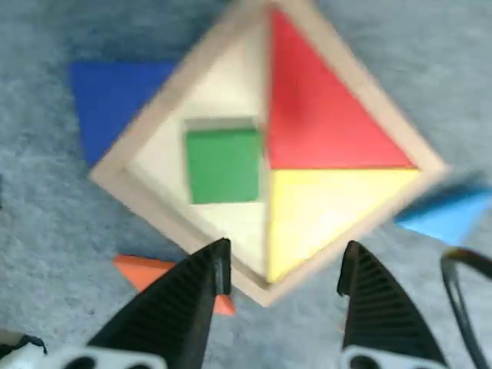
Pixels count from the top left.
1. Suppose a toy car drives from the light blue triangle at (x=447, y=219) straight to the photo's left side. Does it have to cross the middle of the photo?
yes
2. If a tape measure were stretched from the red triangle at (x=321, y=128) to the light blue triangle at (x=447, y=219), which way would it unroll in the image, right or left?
right
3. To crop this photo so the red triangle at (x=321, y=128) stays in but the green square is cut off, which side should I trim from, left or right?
left
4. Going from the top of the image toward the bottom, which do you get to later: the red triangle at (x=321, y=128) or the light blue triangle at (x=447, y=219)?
the light blue triangle
